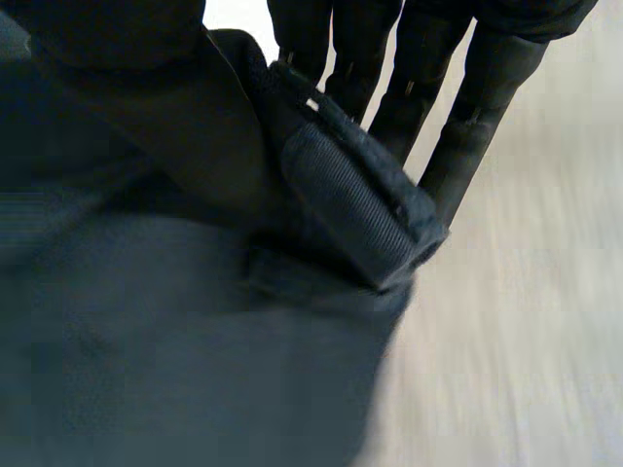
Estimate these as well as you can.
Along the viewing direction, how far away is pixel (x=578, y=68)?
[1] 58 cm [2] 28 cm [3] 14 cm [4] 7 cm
[1] 58 cm
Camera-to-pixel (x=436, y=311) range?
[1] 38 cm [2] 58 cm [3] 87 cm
[2] 58 cm
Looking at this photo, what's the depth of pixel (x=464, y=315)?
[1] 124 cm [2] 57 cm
[2] 57 cm
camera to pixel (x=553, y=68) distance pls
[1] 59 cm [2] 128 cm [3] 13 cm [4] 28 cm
[1] 59 cm
